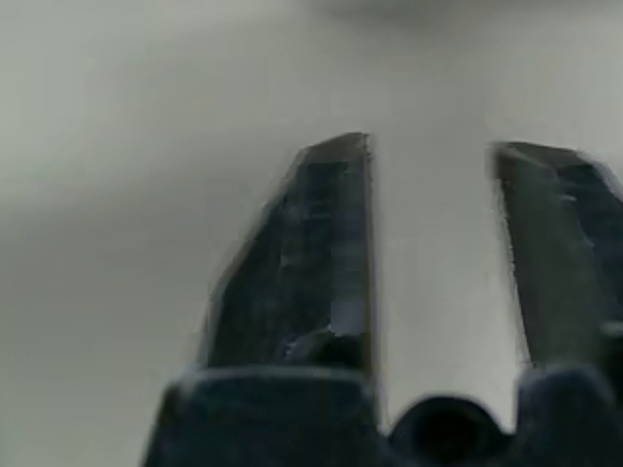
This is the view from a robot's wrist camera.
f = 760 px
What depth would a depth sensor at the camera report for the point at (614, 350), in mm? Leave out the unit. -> 67
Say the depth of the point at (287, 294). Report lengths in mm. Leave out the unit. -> 72
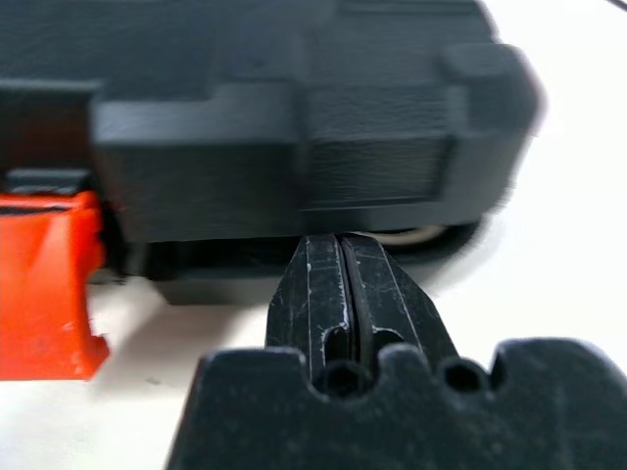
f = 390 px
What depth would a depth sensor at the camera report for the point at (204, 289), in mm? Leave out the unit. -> 131
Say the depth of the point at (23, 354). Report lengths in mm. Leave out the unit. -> 80
